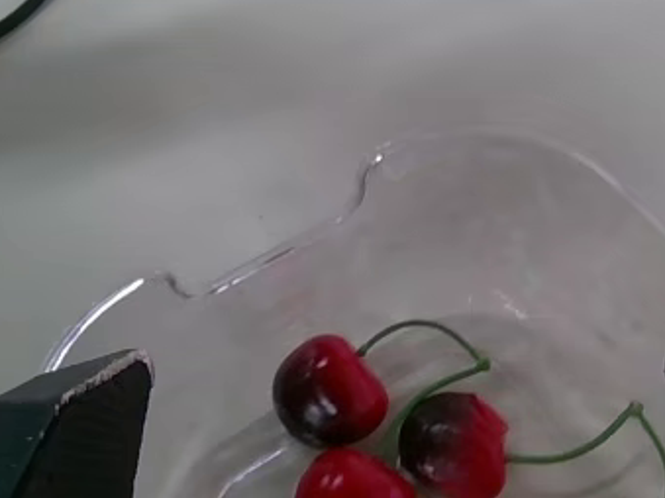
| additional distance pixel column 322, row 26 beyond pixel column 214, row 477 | 10 cm |
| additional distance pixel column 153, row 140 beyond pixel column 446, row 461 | 9 cm |
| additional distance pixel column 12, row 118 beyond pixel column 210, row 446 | 8 cm |
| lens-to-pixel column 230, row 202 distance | 28 cm |
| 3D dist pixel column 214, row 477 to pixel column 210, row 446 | 1 cm |
